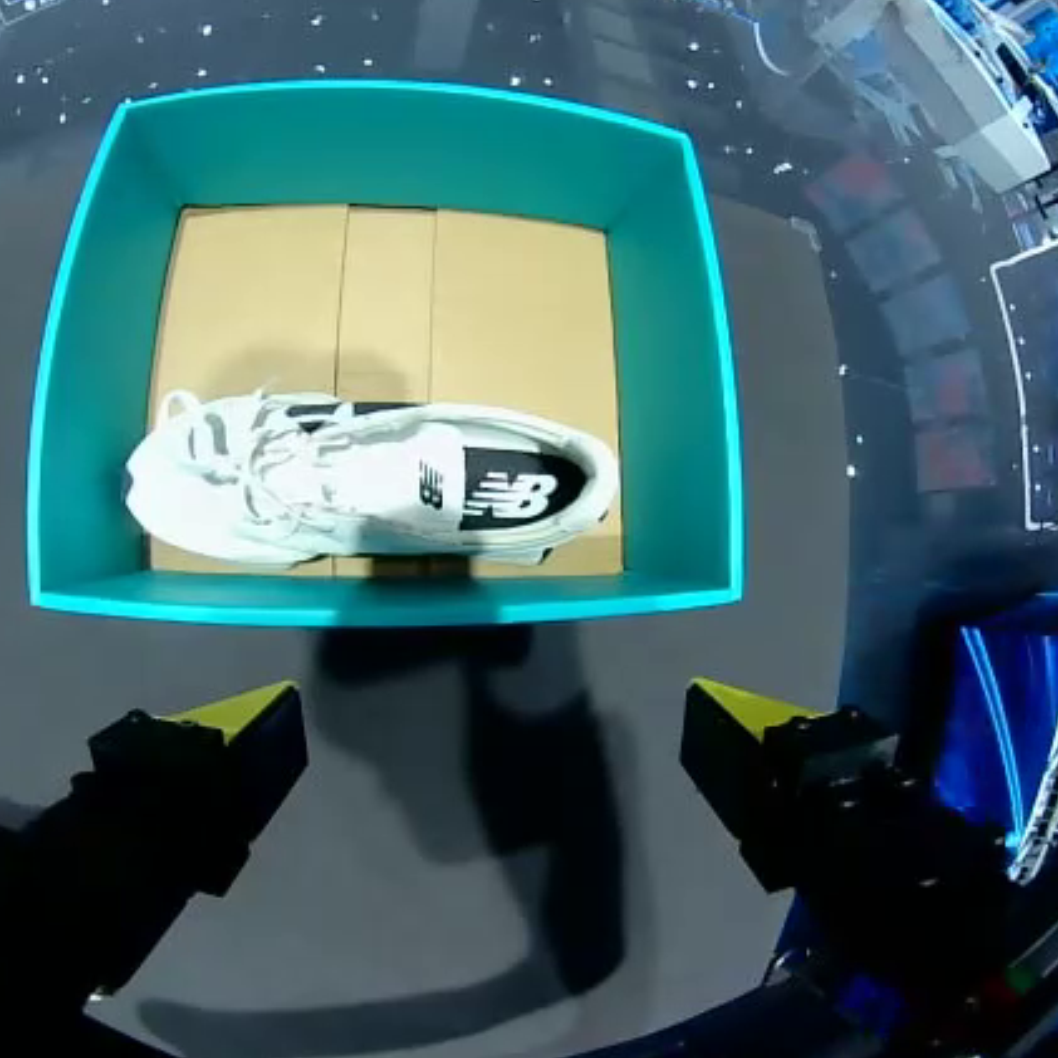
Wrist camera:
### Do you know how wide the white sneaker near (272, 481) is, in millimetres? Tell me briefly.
77 mm wide.

